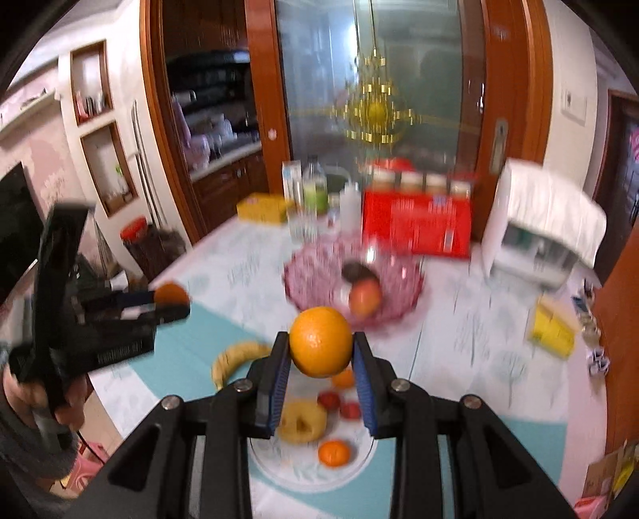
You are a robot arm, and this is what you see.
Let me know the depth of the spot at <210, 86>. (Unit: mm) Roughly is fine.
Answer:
1516
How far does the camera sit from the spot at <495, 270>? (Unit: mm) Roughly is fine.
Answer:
488
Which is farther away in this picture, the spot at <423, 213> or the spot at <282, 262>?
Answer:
spot at <282, 262>
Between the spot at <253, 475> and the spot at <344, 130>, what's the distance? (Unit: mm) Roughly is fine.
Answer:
854
